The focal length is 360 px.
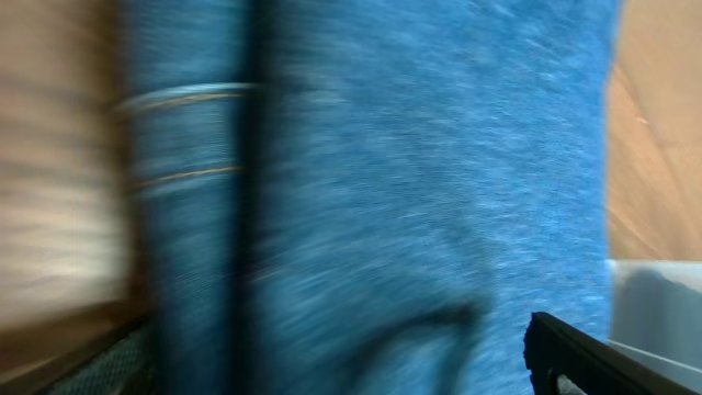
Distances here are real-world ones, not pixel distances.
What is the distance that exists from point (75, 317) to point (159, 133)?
0.05 metres

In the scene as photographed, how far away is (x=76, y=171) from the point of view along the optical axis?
0.276 feet

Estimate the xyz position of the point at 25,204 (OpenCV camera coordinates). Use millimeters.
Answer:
(-73, 1, 79)

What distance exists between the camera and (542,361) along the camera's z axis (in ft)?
0.28

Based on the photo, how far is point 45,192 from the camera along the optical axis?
3.18 inches

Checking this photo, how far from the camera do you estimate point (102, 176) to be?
8.7cm

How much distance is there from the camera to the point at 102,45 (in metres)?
0.09

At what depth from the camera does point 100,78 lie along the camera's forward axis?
87mm

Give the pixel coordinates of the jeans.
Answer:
(417, 165)

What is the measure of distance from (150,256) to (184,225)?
16mm

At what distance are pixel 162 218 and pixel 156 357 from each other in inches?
1.28

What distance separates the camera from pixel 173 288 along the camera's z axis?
8.5 cm

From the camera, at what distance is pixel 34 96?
0.08 m

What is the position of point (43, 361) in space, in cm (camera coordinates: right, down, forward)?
(-7.0, 3.7, 8.0)
